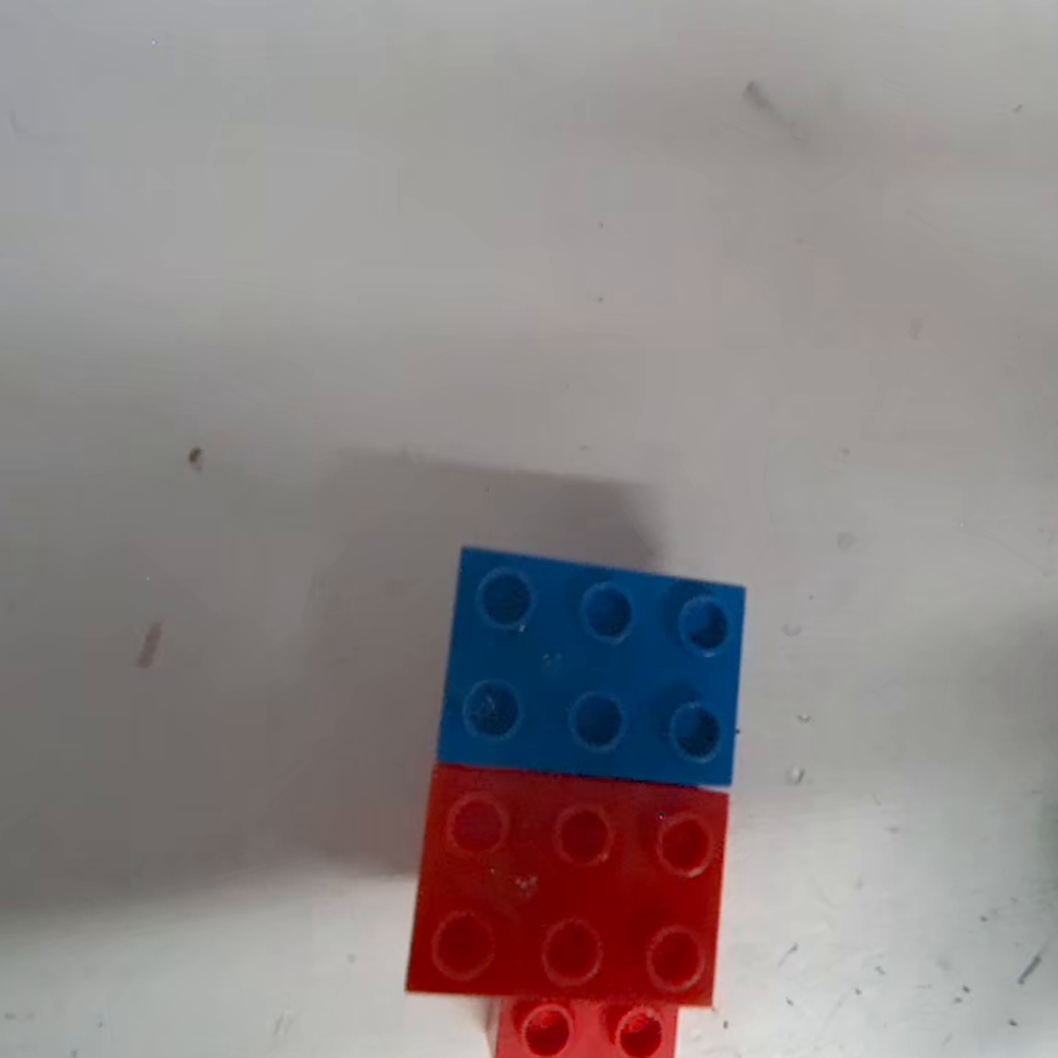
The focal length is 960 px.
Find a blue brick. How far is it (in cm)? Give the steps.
Pixel: (596, 662)
Endpoints: (450, 654), (737, 688)
Span in the image = √((737 − 450)² + (688 − 654)²) = 289 px
True span ≈ 4.7 cm
Depth = focal length × true span / span in the image = 960 × 4.7 / 289 = 15.6 cm
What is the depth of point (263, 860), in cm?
17.4
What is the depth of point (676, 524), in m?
0.20
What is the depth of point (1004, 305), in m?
0.23
